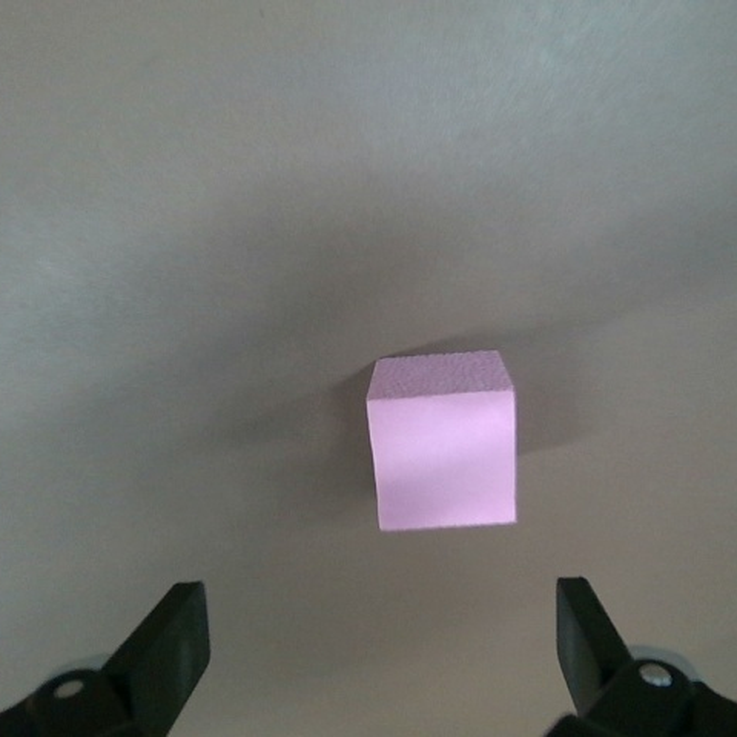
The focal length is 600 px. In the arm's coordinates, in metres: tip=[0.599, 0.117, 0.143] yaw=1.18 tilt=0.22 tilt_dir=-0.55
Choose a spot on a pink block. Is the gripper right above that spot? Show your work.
Pink block: pixel (441, 410)
Where the gripper would land: (400, 452)
Gap right in the image ≈ 0.017 m
Gap up in the image ≈ 0.018 m
Image right, in the arm's axes = (cos(yaw), sin(yaw)) = (cos(1.18), sin(1.18)) = (0.381, 0.925)
Image up, in the arm's axes = (-sin(yaw), cos(yaw)) = (-0.925, 0.381)
Move = gap right × image right + gap up × image up = 0.017 × (0.381, 0.925) + 0.018 × (-0.925, 0.381) = (-0.010, 0.023) m
New position = tip + move = (0.599, 0.117) + (-0.010, 0.023) = (0.589, 0.140) m
Length of the move = √((-0.010)² + 0.023²) = 0.025 m
Lined up (within 0.02 m)? 0.025 ≥ 0.02, so no
